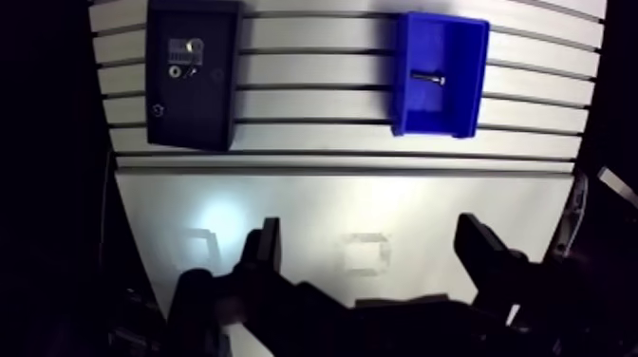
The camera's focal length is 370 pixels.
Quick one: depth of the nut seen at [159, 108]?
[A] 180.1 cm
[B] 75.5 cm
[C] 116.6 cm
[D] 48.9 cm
D

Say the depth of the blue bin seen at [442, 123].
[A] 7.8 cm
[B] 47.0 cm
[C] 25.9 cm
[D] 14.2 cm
B

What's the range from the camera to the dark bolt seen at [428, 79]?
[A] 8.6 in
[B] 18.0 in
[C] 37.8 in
B

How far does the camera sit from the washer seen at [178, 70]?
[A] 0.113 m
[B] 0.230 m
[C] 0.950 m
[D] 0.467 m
D

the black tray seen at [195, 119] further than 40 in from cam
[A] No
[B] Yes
A

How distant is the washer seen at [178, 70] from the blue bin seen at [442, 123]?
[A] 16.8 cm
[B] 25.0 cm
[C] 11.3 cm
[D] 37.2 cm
D

